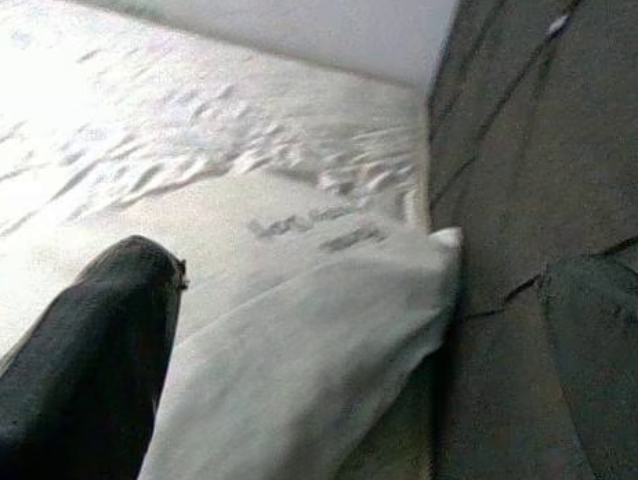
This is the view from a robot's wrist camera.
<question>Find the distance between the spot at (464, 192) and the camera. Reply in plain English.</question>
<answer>I'd estimate 66.9 centimeters.</answer>
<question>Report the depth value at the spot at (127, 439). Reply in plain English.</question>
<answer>Roughly 7.6 centimeters from the viewpoint.</answer>
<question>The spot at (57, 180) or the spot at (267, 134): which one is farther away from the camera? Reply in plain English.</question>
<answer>The spot at (267, 134) is farther.</answer>
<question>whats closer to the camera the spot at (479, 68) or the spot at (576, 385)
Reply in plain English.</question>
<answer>The spot at (576, 385), by the look of it.</answer>
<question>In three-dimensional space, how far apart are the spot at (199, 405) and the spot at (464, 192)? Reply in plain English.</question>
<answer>Around 44.2 centimeters, point to point.</answer>
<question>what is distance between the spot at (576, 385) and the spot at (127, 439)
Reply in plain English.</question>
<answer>Somewhere around 7.0 centimeters.</answer>
